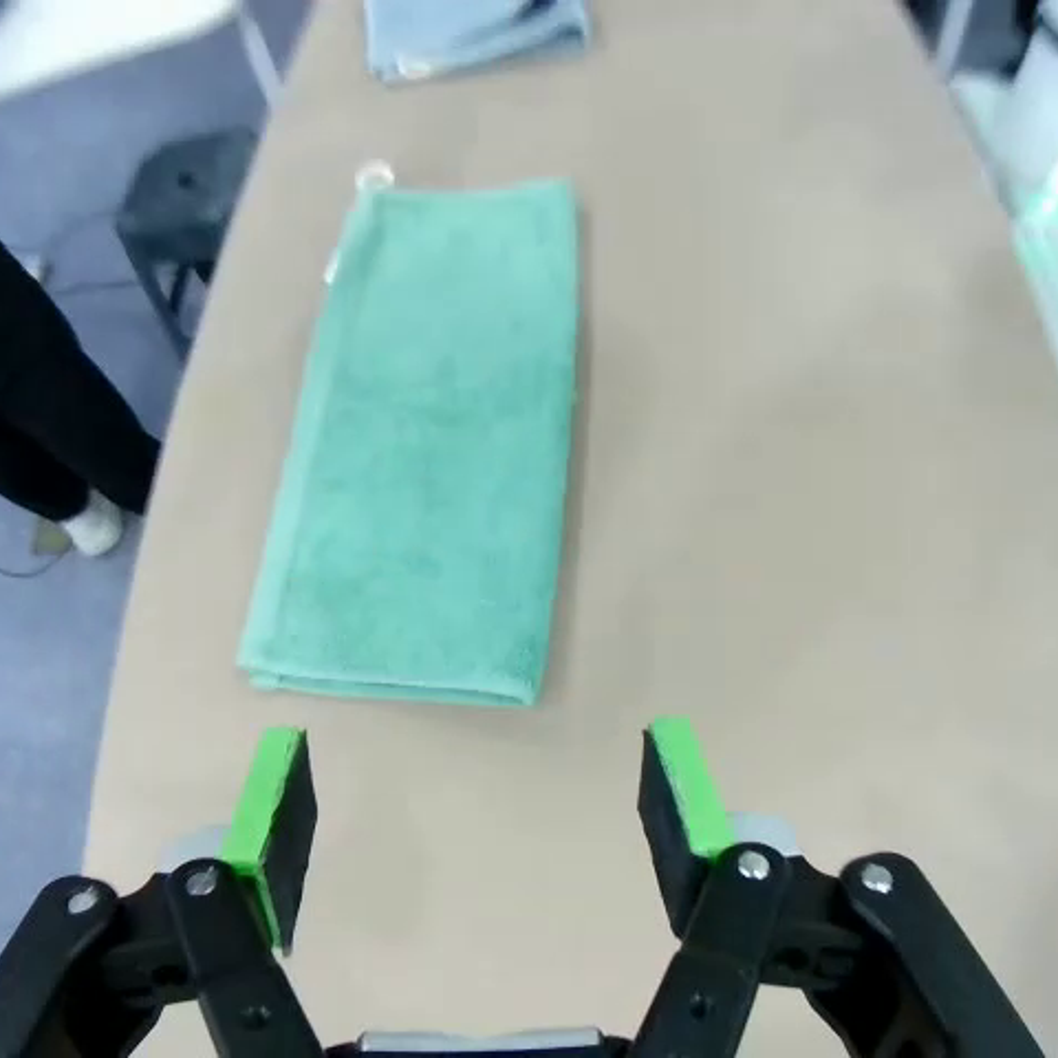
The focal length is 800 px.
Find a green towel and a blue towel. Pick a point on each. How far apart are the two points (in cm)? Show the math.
Green towel: at (424, 441), depth ~ 46.7 cm
Blue towel: at (474, 34), depth ~ 59.6 cm
Gap in the image plane ~ 38.3 cm
Depth gap = 59.6 - 46.7 = 12.9 cm
Total distance = sqrt(gap in the image plane**2 + depth gap**2) = sqrt(38.3**2 + 12.9**2) = 40.4 cm
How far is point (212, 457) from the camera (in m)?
0.490
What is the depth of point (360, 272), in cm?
52.6
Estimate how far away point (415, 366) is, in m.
0.488
